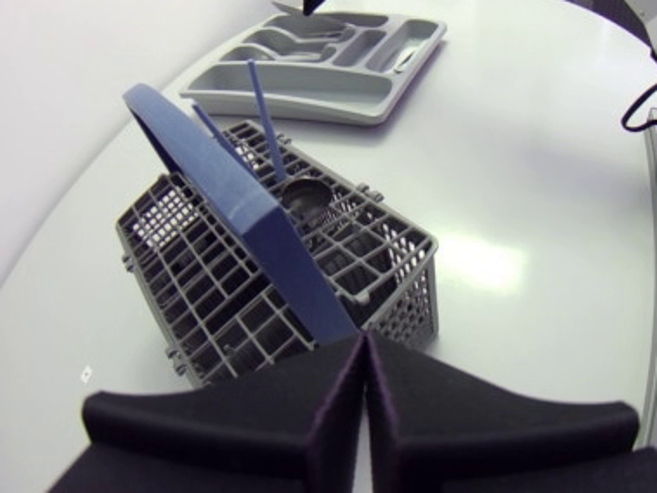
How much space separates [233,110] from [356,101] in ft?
0.63

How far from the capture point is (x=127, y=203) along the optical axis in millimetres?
529

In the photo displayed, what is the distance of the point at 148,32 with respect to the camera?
69.5cm

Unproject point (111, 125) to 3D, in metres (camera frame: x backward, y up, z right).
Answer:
(-0.699, 0.243, -0.455)

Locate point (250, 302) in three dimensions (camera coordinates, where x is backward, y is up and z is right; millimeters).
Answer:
(-210, -31, -43)

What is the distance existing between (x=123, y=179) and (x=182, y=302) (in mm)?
449

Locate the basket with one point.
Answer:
(208,302)

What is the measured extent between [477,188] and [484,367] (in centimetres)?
18.2

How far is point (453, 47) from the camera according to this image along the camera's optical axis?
0.55 meters

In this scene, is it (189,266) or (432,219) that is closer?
(189,266)

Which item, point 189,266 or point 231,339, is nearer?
point 231,339

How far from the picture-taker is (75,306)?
437mm

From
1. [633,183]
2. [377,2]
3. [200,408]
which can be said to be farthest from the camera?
[377,2]

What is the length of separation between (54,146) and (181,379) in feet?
1.83

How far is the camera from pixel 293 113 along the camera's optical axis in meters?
0.50

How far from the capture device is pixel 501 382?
0.843 ft

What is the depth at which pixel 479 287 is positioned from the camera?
307mm

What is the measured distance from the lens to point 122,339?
1.256 feet
